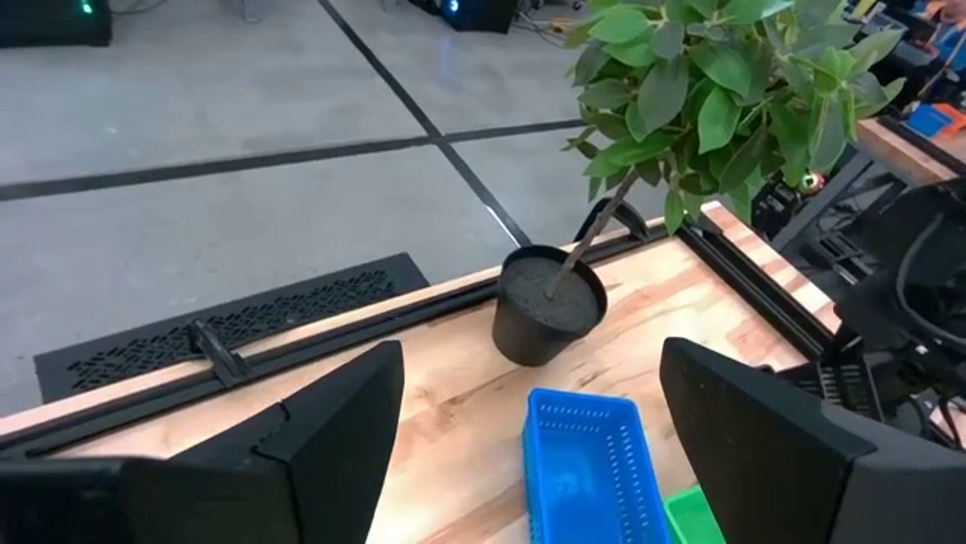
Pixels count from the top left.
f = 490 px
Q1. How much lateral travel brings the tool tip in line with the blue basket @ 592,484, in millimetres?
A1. 91 mm right

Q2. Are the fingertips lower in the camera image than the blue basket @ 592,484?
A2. No

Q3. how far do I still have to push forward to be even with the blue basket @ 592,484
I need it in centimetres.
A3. Roughly 28.4 cm

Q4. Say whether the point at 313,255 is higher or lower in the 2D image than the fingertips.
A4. Higher

